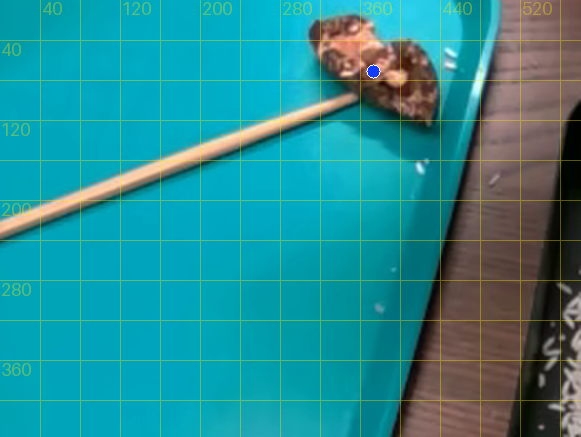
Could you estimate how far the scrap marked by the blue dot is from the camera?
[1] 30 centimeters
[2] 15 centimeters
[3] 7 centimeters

1

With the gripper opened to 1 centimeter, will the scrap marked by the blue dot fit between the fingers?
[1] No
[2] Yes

1

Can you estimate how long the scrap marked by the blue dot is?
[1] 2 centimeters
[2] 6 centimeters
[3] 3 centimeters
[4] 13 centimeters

2

